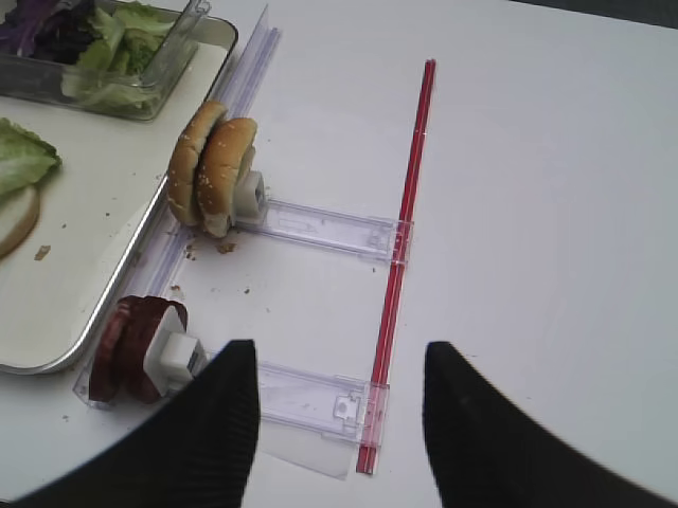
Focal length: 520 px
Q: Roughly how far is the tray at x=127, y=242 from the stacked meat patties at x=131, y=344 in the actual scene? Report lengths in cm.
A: 12.0 cm
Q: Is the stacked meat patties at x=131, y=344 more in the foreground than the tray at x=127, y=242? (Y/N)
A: Y
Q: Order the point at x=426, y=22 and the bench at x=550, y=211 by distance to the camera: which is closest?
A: The bench at x=550, y=211
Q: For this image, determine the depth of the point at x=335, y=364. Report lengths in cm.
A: 34.3 cm
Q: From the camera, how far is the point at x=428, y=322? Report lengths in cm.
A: 36.5 cm
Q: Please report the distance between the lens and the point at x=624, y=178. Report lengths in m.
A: 0.456 m
